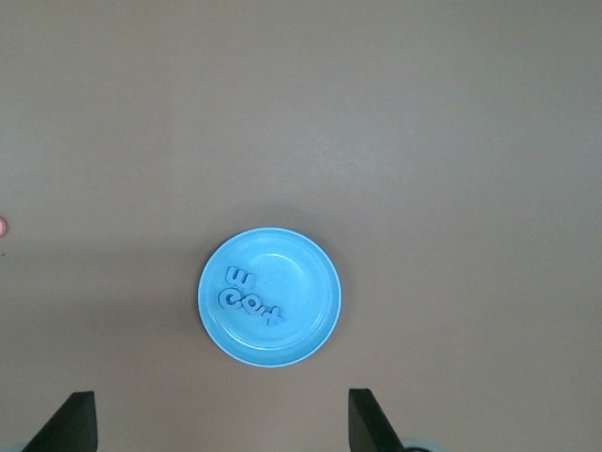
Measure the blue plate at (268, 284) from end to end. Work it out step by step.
Actual span ≈ 19.7 cm
Edges: (198, 297), (340, 297)
Span in pixels = 340 - 198 = 142 px
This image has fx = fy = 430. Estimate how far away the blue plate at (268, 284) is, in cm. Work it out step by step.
Depth = focal length × actual span / span in pixels = 430 × 19.7 / 142 = 59.7 cm
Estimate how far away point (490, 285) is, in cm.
60.7
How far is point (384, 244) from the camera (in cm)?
60.4
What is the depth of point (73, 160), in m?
0.602
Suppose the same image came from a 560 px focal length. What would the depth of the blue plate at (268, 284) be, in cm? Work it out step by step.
Depth = focal length × actual span / span in pixels = 560 × 19.7 / 142 = 77.7 cm
